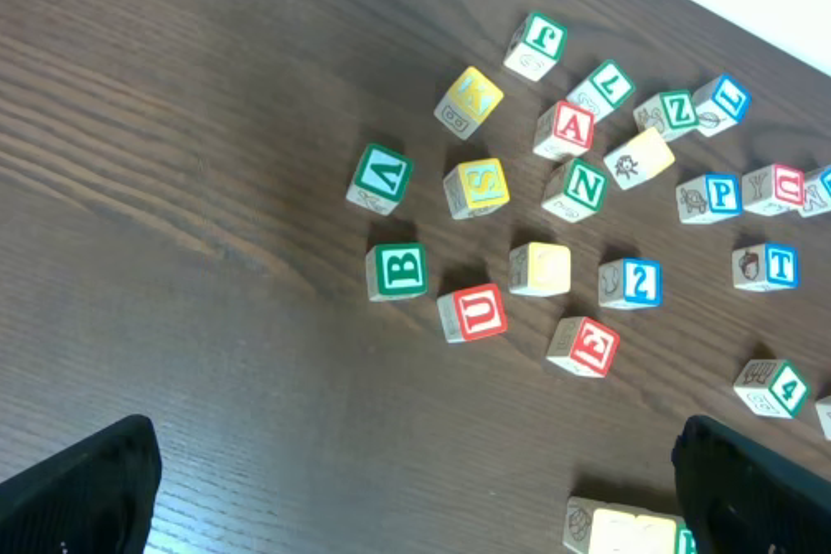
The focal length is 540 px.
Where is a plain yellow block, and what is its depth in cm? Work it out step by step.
Position in the image: (539, 269)
Opposite edges: (510, 268), (569, 268)
Apparent size = 569 − 510 = 59 px
Real size ≈ 3.8 cm
Distance = focal length × real size ÷ apparent size = 540 × 3.8 ÷ 59 = 34.8 cm
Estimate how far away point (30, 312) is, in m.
0.29
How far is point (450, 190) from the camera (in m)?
0.36
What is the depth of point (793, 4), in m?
0.44
